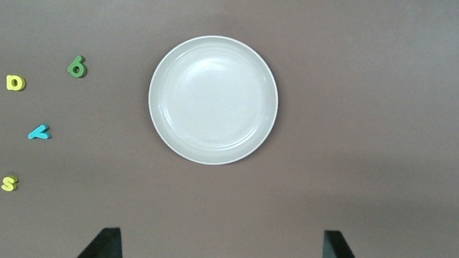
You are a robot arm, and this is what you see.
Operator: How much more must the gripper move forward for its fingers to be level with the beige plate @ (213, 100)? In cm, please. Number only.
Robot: 39.0
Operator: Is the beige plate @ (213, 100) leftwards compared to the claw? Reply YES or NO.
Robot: YES
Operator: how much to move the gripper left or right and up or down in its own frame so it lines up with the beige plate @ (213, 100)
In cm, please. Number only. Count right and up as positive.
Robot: -4.0, 3.5
